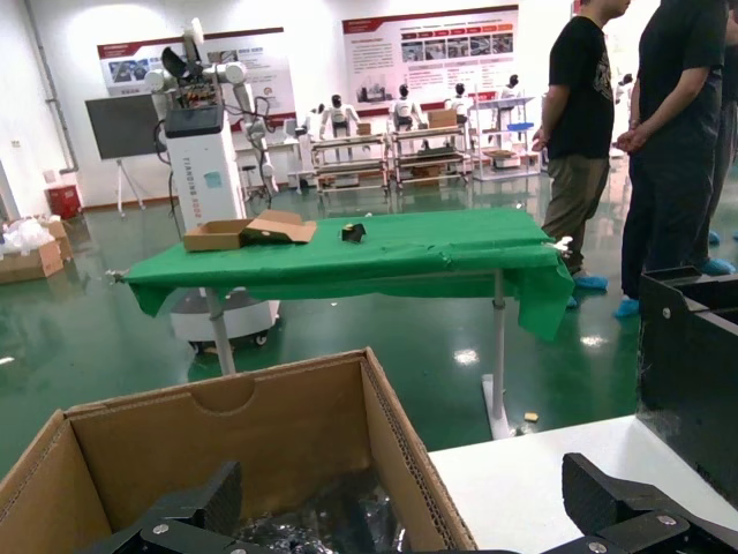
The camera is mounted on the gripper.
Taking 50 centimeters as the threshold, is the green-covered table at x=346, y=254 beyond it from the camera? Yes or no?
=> yes
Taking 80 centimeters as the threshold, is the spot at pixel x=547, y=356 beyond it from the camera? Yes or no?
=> yes
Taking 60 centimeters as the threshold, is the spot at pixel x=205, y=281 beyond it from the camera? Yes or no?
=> yes
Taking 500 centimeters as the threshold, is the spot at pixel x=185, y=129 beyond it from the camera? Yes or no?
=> no
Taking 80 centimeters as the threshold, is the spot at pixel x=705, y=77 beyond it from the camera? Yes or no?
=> yes
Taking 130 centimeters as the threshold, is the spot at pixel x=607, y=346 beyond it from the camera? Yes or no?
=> yes
